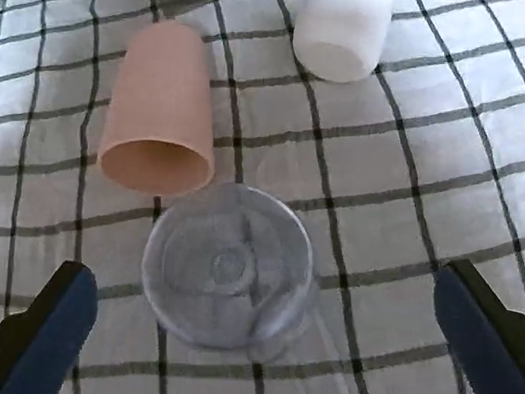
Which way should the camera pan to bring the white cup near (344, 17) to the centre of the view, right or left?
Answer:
right
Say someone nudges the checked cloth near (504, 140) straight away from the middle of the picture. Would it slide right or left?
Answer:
right
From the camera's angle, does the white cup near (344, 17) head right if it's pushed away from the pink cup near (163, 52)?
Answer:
yes
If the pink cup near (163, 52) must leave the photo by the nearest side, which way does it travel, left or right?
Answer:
left
